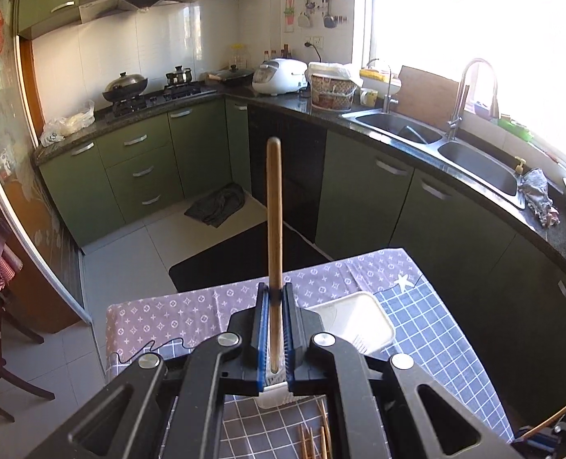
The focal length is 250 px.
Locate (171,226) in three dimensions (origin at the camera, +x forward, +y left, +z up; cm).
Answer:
(162.9, 77.4, 2.0)

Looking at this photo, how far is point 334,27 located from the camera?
1.16 metres

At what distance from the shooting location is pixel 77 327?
3.179 ft

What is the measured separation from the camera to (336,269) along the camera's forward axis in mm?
465

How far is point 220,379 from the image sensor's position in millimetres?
66

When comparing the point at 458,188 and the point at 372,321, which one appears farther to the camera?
the point at 458,188

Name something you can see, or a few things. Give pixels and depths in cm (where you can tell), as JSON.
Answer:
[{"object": "dark cloth", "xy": [218, 203], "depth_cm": 179.6}, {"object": "black mat", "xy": [234, 260], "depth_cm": 141.4}, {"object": "dark countertop", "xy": [300, 103], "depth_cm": 114.1}, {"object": "double steel sink", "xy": [476, 158], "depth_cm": 81.9}, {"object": "bright window", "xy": [492, 31]}]

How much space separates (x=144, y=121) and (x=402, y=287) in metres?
1.50

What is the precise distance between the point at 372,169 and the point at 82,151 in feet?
4.88

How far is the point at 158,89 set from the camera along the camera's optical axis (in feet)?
5.08

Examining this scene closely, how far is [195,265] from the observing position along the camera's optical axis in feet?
4.51

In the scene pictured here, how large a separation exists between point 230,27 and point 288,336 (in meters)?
2.35

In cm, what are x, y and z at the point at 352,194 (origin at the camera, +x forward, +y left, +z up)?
(100.8, -29.0, 14.3)

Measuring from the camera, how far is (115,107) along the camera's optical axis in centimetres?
123.8

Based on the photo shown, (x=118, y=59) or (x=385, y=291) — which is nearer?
(x=385, y=291)

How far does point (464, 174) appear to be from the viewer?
24.63 inches

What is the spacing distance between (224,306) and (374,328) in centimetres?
26.1
